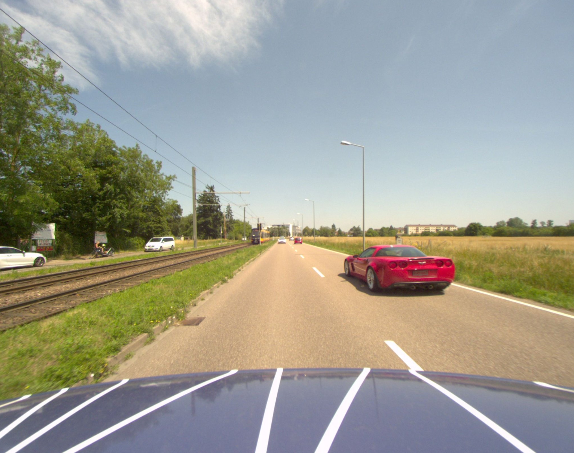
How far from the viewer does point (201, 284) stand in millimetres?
7805

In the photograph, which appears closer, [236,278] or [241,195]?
[236,278]

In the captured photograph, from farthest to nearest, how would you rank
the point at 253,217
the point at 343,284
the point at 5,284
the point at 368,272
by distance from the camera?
the point at 253,217, the point at 5,284, the point at 343,284, the point at 368,272

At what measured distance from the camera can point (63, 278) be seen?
11.1 m

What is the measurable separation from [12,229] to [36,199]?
3.93m

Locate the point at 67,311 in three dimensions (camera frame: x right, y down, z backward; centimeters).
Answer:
(-572, 221, -643)

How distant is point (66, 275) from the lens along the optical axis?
11355 mm

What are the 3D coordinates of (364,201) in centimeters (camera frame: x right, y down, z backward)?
(580, -183, -1973)

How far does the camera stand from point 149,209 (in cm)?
3577

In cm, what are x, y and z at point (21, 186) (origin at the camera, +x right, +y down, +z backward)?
(-1559, -229, -1481)

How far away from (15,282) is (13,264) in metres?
6.50

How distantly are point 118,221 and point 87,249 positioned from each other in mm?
3926

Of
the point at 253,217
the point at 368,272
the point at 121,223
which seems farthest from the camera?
the point at 253,217

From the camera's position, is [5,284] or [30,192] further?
[30,192]

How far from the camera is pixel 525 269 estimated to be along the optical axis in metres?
8.02

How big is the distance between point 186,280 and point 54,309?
11.1ft

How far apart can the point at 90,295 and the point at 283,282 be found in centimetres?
632

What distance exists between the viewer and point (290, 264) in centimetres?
1487

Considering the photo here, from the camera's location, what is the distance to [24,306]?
6648 millimetres

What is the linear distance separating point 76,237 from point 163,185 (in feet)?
49.8

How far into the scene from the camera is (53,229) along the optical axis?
21.4m

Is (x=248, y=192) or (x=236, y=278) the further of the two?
(x=248, y=192)

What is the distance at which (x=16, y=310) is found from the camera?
590 cm
